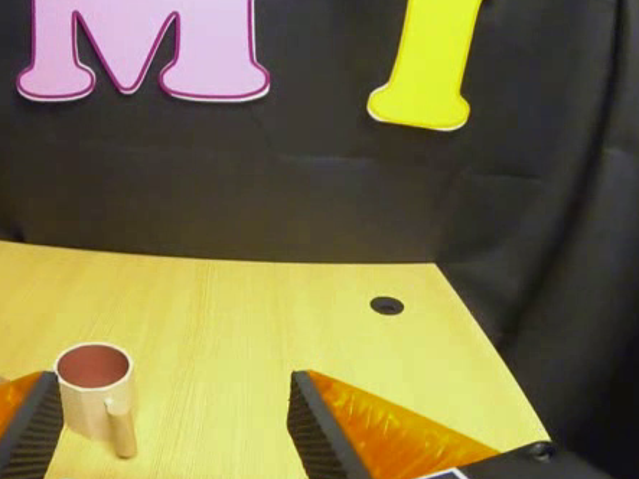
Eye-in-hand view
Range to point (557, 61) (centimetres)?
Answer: around 66 cm
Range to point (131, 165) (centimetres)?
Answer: around 63 cm
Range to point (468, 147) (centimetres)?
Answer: around 71 cm
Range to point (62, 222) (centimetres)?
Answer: around 68 cm
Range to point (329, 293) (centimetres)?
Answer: around 73 cm
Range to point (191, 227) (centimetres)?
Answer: around 72 cm
